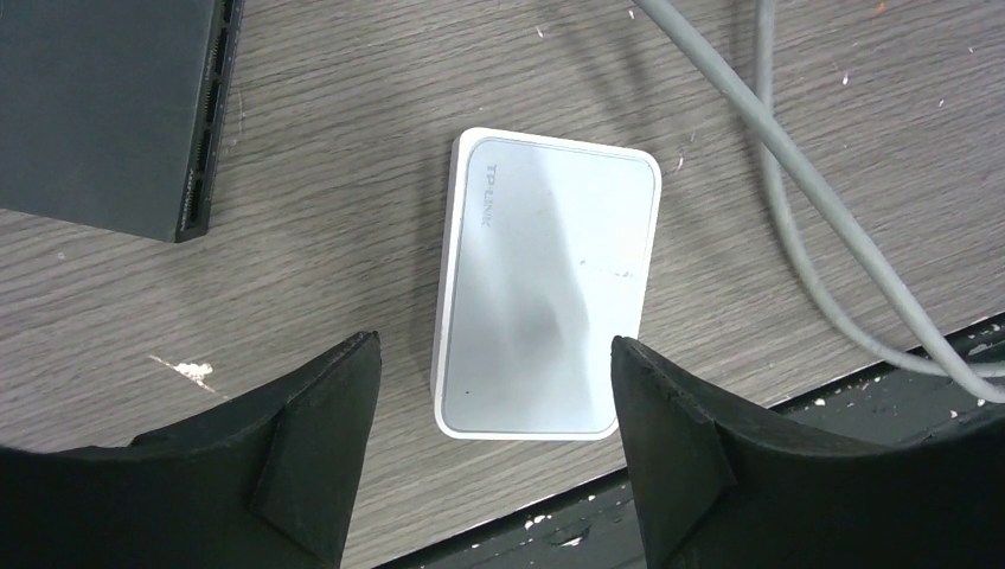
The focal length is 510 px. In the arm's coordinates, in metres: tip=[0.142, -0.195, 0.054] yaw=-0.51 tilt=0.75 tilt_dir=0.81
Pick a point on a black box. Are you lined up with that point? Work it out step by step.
Black box: at (116, 65)
Going straight down, the gripper lands at: (480, 333)
Offset right in the picture ≈ -0.097 m
Offset up in the picture ≈ 0.077 m
Picture right, in the arm's axes = (cos(yaw), sin(yaw)) = (cos(-0.51), sin(-0.51)) = (0.873, -0.488)
Picture up, in the arm's axes = (-sin(yaw), cos(yaw)) = (0.488, 0.873)
Move = offset right × picture right + offset up × picture up = -0.097 × (0.873, -0.488) + 0.077 × (0.488, 0.873) = (-0.047, 0.115) m
New position = tip + move = (0.142, -0.195) + (-0.047, 0.115) = (0.095, -0.080) m
Length of the move = √((-0.047)² + 0.115²) = 0.124 m
Lined up (within 0.02 m)? 0.124 ≥ 0.02, so no
